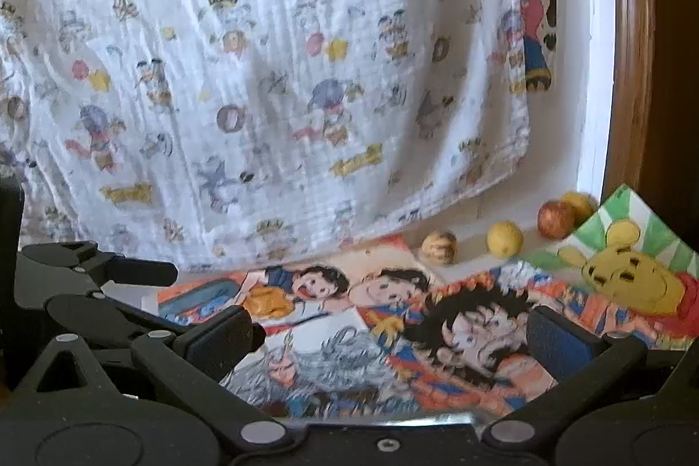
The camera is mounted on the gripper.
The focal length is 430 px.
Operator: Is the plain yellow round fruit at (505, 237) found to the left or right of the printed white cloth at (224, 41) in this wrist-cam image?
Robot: right
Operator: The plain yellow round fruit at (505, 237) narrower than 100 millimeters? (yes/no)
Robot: yes
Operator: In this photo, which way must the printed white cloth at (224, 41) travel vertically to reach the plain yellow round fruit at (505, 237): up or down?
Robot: down
